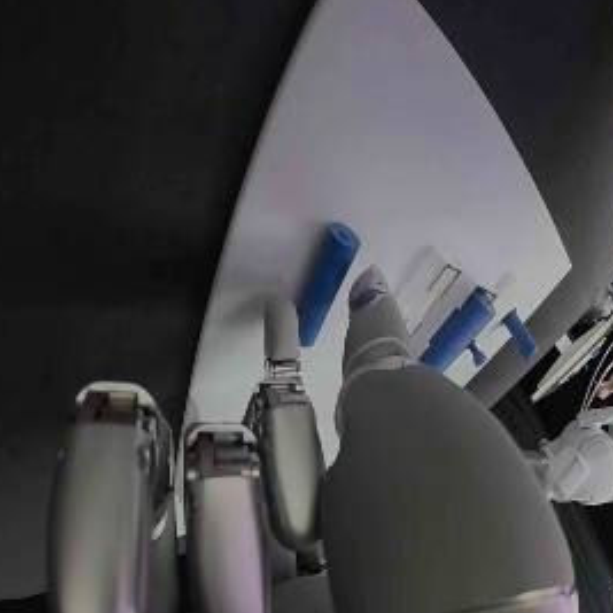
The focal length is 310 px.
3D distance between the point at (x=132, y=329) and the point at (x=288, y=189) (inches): 3
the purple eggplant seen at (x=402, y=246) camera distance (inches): Not in this picture.
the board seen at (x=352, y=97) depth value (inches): 4
